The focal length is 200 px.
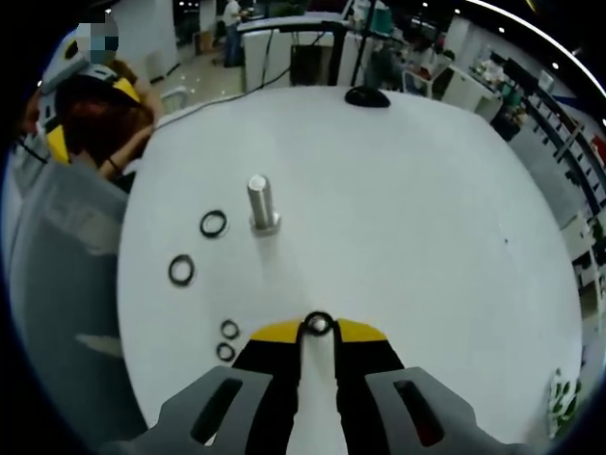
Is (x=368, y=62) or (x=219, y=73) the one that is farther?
(x=219, y=73)

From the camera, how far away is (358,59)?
1290mm

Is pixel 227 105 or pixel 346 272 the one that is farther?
pixel 227 105

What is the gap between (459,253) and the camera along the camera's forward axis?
21.3cm

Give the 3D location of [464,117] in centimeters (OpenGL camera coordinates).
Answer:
(57.7, 40.6, -48.2)

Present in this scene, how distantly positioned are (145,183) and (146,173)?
0.086 feet

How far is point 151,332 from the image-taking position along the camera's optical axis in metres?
0.150

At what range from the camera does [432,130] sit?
364 millimetres

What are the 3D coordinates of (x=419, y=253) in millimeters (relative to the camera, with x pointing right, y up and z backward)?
(136, -30, -211)

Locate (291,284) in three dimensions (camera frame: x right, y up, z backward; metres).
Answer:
(-0.011, -0.054, -0.189)

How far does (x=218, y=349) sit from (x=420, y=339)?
0.657 ft

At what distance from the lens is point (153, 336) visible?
14.8cm

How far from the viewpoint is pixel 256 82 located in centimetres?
170.5

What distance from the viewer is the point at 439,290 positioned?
188mm

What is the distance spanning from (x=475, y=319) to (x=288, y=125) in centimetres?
40.1

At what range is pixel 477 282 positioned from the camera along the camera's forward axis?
0.192 metres

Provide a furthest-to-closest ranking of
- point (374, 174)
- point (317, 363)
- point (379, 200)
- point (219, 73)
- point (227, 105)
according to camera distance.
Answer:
1. point (219, 73)
2. point (227, 105)
3. point (374, 174)
4. point (379, 200)
5. point (317, 363)

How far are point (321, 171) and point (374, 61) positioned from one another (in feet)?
6.186

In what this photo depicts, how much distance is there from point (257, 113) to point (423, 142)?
1.071 ft

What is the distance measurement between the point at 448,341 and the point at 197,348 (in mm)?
263

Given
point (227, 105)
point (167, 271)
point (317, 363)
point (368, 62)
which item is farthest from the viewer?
point (368, 62)

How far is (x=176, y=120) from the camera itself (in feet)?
1.088

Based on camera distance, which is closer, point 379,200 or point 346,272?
point 346,272
